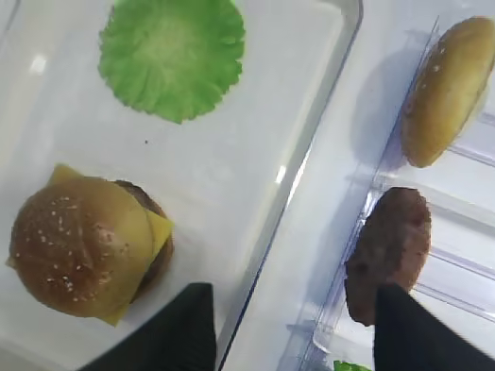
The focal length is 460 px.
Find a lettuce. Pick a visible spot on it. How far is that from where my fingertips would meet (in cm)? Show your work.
Where the fingertips would meet: at (296, 306), depth ≈ 12.2 cm
Lettuce: at (170, 52), depth ≈ 36.5 cm
Ahead = object depth - fingertip depth = 36.5 - 12.2 = 24.3 cm
Right of the fingertips ≈ -10.0 cm
Down from the fingertips ≈ -15.1 cm
Total distance = sqrt(ahead^2 + right^2 + down^2) = sqrt(24.3^2 + (-10.0)^2 + (-15.1)^2) = 30.3 cm
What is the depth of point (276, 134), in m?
0.356
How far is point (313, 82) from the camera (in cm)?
35.6
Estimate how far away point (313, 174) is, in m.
0.354
